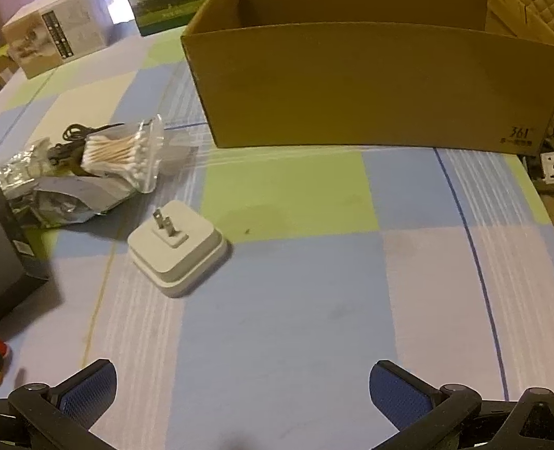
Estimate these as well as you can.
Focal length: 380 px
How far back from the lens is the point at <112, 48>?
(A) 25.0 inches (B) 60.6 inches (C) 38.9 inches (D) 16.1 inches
(A)
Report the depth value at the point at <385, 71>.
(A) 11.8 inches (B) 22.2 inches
(A)
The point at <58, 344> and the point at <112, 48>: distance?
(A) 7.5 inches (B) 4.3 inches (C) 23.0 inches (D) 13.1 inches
(C)
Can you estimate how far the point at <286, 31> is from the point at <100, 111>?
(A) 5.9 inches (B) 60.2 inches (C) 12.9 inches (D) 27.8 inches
(C)
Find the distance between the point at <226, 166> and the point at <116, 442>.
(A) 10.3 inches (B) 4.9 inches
(A)
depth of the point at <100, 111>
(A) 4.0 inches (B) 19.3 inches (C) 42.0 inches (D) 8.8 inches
(B)
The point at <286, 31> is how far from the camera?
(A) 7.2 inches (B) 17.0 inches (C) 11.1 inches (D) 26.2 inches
(C)
